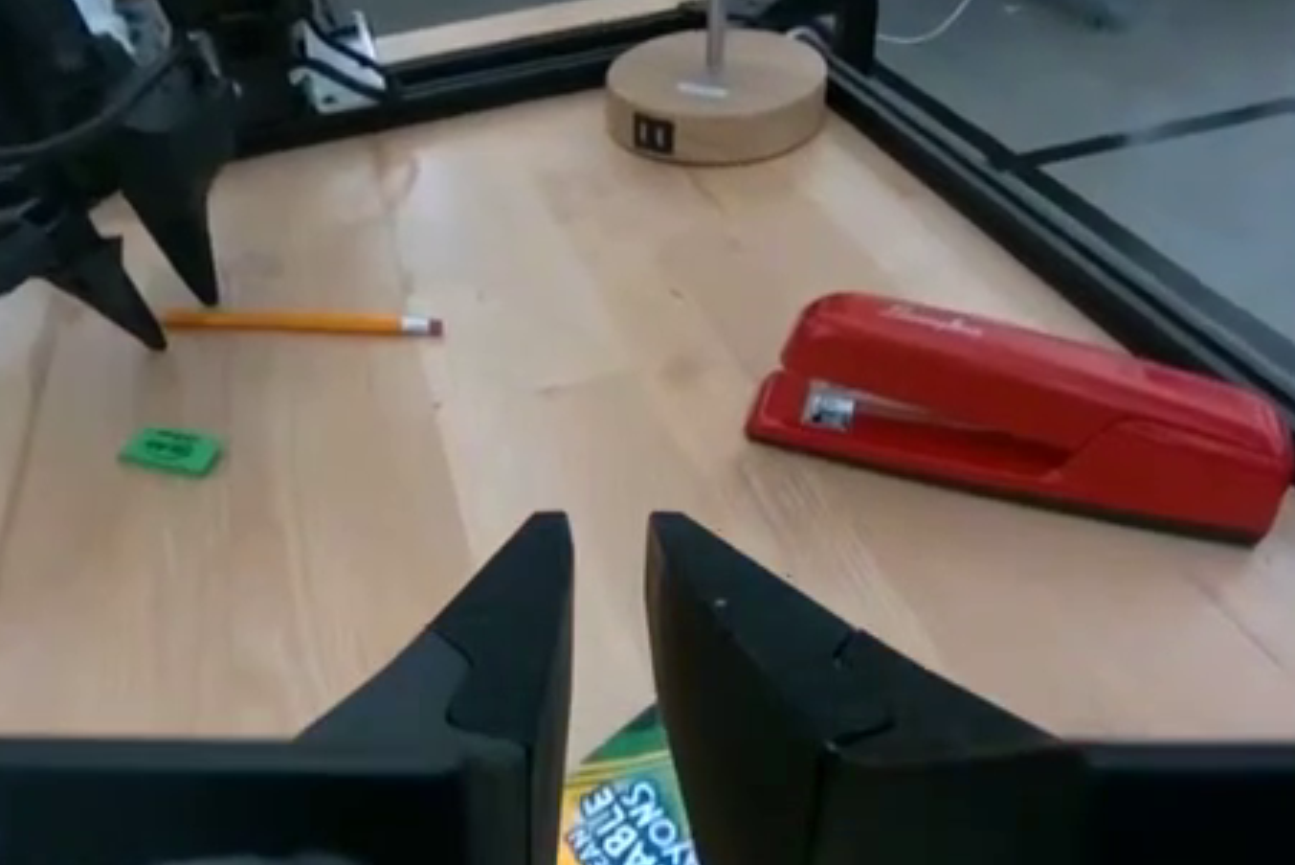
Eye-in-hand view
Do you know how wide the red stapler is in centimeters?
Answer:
6.0
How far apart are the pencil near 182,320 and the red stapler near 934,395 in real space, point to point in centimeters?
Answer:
37.1
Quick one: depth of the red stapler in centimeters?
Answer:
33.7
